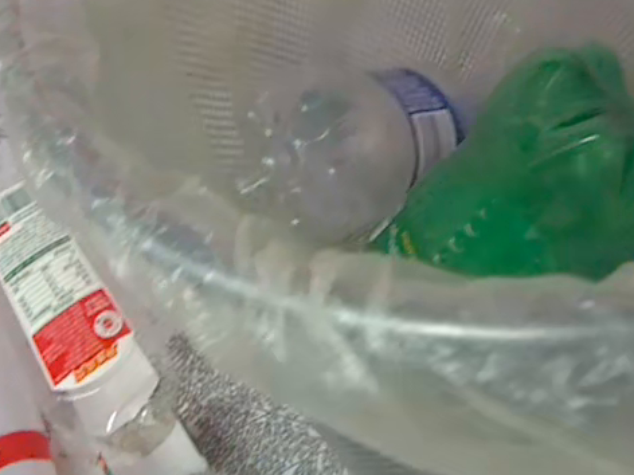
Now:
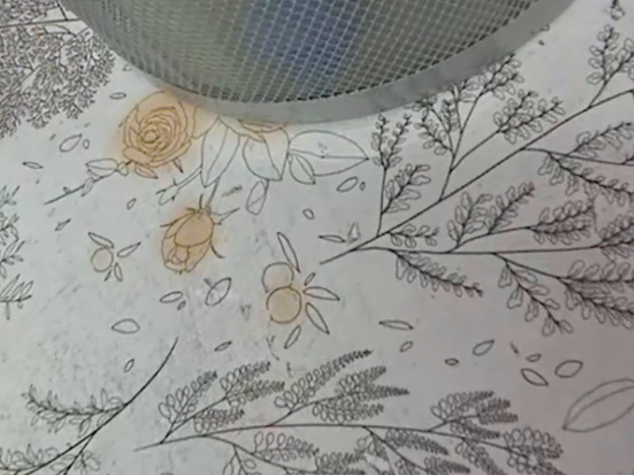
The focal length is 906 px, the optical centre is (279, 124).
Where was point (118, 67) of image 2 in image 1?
out of view
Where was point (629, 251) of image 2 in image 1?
out of view
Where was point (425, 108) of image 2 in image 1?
out of view
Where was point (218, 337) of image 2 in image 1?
out of view
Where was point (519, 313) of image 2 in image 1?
out of view
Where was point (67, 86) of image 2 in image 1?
out of view
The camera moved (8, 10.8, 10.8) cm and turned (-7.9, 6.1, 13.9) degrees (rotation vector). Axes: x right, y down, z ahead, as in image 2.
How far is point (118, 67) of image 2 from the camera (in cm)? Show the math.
In image 1: out of view, so can't triangulate
Depth by eye: about 31.8 cm
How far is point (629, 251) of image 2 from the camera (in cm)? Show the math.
In image 1: out of view, so can't triangulate
Depth by eye: about 23.4 cm
